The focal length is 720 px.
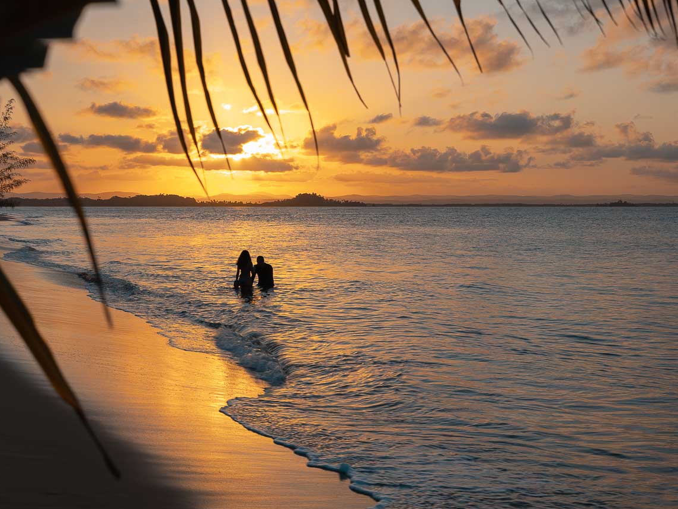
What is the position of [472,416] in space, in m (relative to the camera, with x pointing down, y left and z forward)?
(1.86, -1.50, 8.36)

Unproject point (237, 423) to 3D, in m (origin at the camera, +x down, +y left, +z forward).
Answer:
(1.79, 1.08, 7.47)

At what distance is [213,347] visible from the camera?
12.3m

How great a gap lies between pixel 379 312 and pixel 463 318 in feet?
6.21

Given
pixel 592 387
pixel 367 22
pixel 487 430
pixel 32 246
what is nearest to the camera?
pixel 367 22

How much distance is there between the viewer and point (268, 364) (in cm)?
1073

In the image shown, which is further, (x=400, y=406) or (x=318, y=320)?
(x=318, y=320)

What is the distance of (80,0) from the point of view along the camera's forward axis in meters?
0.30

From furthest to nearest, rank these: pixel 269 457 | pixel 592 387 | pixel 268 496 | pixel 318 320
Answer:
pixel 318 320 > pixel 592 387 > pixel 269 457 > pixel 268 496

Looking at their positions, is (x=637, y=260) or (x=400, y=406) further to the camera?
(x=637, y=260)

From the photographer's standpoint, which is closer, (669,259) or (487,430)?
(487,430)

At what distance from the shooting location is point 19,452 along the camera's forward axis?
5214mm

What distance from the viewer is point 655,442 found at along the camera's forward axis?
796cm

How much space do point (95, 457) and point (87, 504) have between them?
4.05ft

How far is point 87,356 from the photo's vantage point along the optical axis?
9.81m

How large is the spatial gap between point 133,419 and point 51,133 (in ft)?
23.5

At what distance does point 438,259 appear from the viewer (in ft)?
126

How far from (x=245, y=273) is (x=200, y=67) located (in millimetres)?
18571

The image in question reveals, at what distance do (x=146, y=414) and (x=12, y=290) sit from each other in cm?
737

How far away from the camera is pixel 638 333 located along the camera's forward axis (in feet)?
51.0

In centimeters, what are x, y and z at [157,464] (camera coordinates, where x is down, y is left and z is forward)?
(173, 149, 571)

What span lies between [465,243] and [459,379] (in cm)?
4737

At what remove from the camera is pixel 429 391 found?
31.1 feet
